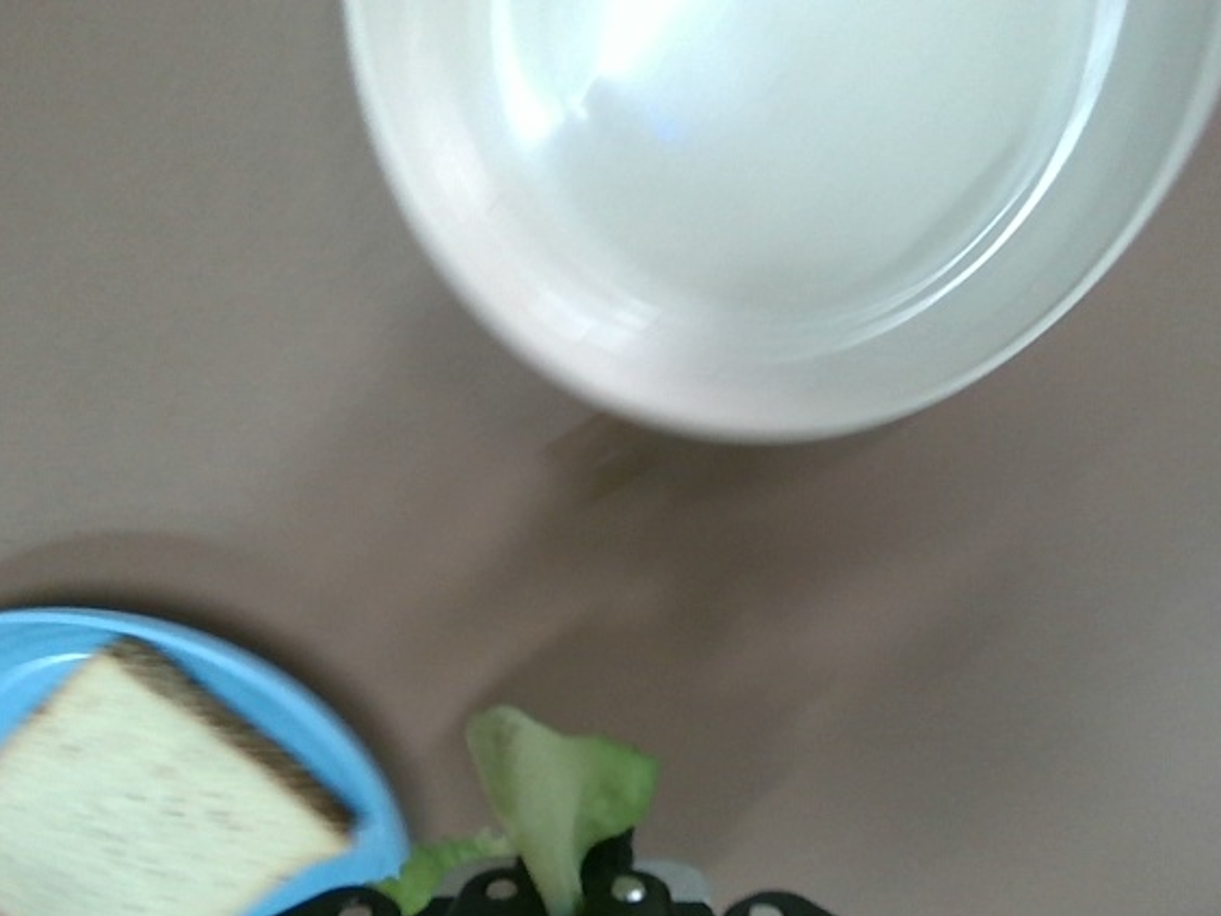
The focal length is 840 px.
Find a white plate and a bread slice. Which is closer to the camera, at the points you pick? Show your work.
White plate: pixel (754, 217), depth ≈ 22.2 cm
Bread slice: pixel (133, 817), depth ≈ 28.9 cm
Depths: 22.2 < 28.9
Answer: white plate
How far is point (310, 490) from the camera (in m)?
0.260
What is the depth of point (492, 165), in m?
0.210
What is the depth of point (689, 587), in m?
0.274
